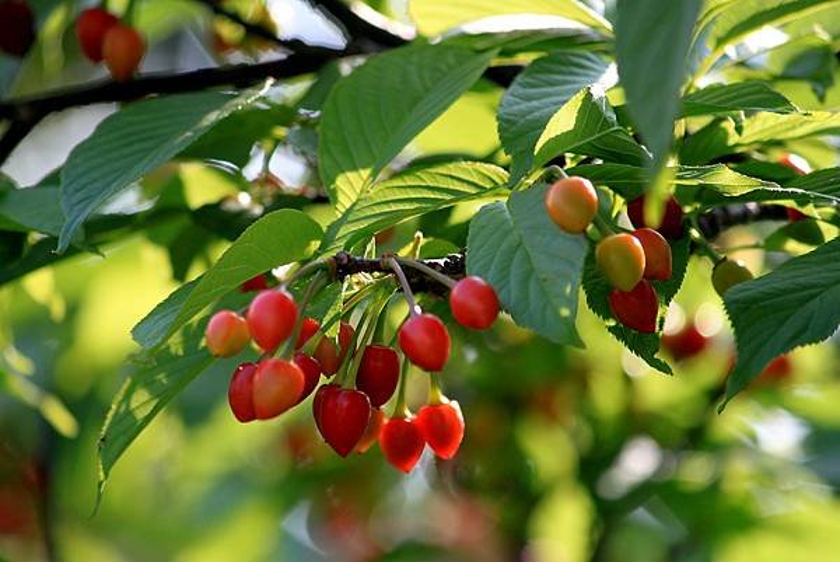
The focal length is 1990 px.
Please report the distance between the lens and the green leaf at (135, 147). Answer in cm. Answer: 56.6 cm
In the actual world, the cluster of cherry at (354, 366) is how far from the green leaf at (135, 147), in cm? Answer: 11.5 cm
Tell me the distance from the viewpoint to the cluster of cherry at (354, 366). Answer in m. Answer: 0.491 m
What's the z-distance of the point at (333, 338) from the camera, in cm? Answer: 51.2 cm
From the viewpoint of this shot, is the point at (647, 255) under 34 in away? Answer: yes
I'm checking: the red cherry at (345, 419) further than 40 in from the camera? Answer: no
